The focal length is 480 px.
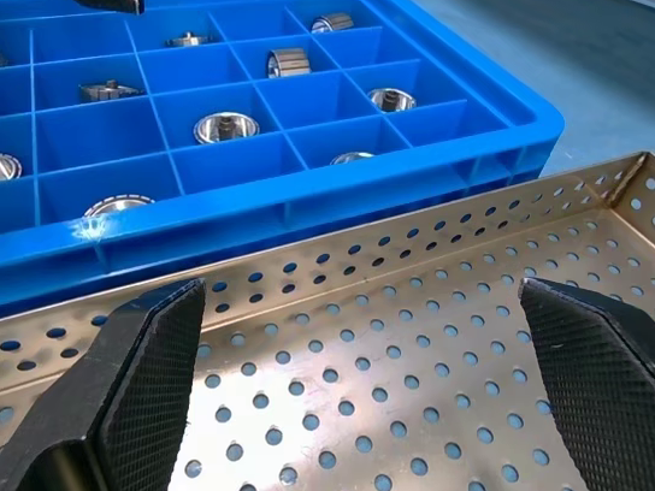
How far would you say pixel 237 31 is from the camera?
342mm

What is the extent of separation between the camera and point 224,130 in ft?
0.81

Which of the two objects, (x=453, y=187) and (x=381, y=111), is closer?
(x=453, y=187)

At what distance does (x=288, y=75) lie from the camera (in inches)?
10.82

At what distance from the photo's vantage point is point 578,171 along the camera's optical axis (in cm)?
23.8

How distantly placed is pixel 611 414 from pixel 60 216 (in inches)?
8.50

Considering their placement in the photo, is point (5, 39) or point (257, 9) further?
point (257, 9)

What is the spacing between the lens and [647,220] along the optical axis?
0.27 meters

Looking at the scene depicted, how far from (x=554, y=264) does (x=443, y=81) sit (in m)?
0.12

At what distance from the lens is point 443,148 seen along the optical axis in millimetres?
208

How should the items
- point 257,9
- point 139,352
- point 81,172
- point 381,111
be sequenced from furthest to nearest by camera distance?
point 257,9 > point 381,111 > point 81,172 > point 139,352

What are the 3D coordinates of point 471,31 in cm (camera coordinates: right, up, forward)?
(12.9, 19.2, 43.0)

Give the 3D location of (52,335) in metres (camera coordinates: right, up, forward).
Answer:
(-0.097, -0.032, 0.162)

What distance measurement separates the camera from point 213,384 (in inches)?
7.17

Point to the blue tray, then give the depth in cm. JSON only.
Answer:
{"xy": [290, 212], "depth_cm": 18.9}

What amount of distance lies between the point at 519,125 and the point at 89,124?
0.21m

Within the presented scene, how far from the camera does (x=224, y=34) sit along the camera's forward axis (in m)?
0.34

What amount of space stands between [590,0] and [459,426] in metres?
0.53
